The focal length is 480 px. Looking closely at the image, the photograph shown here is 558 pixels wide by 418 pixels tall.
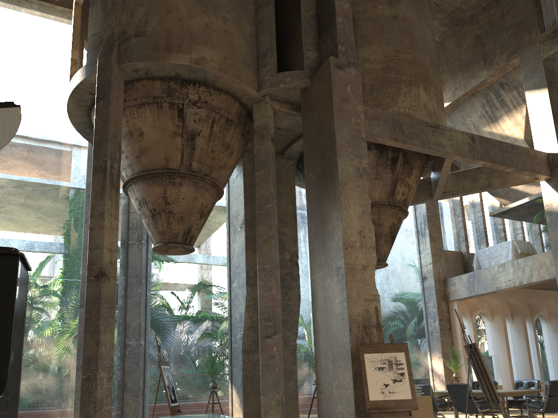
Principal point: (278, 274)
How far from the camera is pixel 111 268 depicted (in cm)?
731

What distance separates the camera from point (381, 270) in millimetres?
58586

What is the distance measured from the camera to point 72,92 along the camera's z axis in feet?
28.6

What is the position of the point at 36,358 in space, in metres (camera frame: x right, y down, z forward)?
(-19.85, 7.00, 39.24)

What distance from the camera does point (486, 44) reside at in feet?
45.4

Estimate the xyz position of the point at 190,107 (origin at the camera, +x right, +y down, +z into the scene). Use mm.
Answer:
(-1582, -2991, 8609)

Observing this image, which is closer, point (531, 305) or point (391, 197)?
point (391, 197)

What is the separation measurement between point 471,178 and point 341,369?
7747mm

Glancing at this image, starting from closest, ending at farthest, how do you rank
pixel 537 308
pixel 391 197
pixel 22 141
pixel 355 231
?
pixel 355 231 < pixel 391 197 < pixel 537 308 < pixel 22 141

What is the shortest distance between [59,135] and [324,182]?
2094 cm

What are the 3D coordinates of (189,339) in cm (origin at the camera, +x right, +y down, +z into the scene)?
(-808, 593, 4316)

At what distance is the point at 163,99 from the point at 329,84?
2.92 metres

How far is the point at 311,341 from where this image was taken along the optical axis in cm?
4624

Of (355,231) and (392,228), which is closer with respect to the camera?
(355,231)

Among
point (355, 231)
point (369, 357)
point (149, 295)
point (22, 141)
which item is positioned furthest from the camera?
point (22, 141)

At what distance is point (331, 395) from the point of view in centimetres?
751

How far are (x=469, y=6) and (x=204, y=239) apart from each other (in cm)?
4201

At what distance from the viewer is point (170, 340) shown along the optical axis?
134 ft

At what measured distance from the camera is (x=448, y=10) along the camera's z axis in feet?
46.4

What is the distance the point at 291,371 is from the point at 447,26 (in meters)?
11.7

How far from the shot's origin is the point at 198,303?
5217 centimetres

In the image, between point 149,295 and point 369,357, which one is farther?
point 149,295

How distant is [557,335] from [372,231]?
41.7ft
